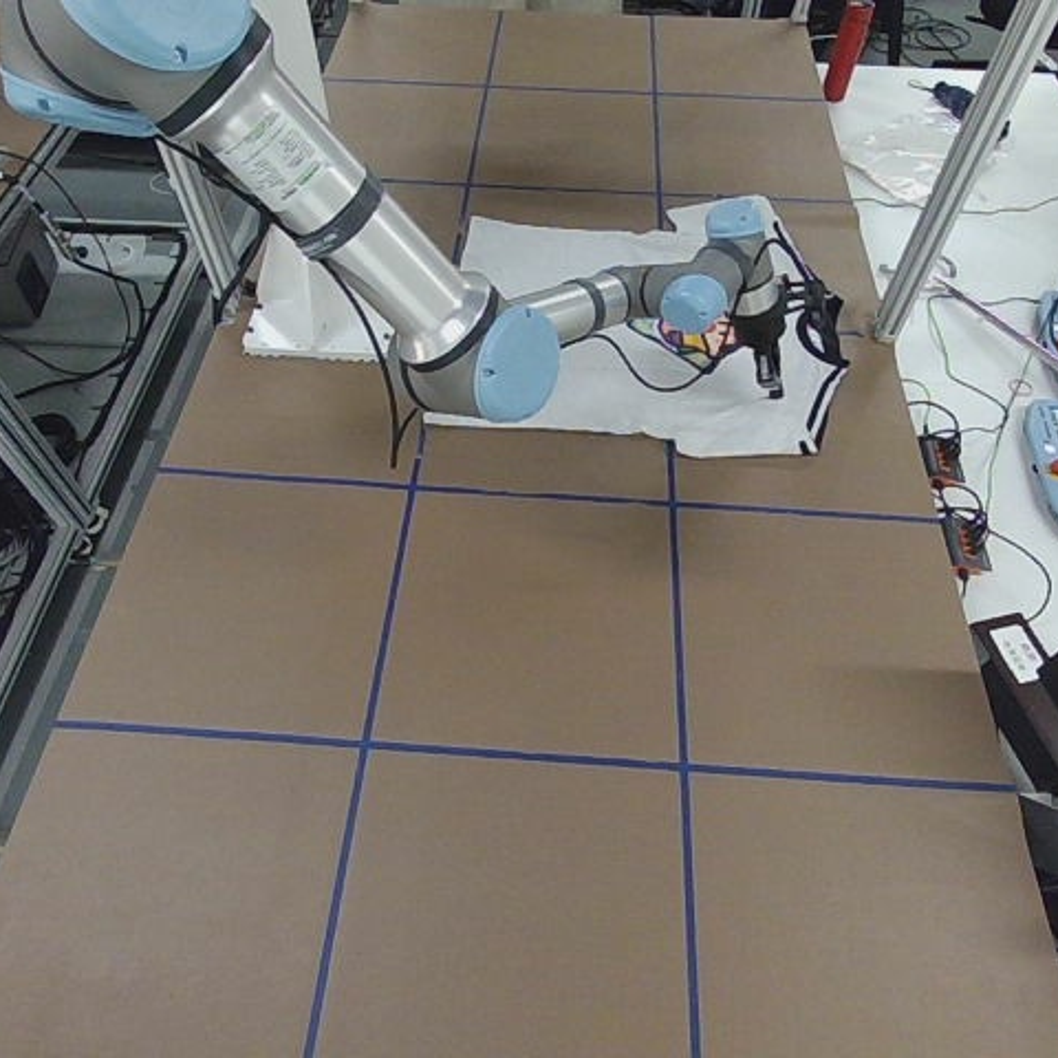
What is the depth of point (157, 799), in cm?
98.4
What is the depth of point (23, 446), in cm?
186.1
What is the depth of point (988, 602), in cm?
126.1
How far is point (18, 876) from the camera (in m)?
0.936
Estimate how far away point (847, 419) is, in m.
1.343
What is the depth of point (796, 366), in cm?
141.2
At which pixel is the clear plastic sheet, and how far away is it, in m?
(904, 159), 1.960 m
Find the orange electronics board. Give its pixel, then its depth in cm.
(944, 461), 138.0 cm
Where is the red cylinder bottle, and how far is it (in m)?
(854, 36), 1.976 m
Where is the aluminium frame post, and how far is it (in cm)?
(1026, 47), 101.8 cm
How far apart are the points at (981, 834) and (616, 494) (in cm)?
64.0
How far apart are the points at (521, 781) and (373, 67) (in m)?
1.784
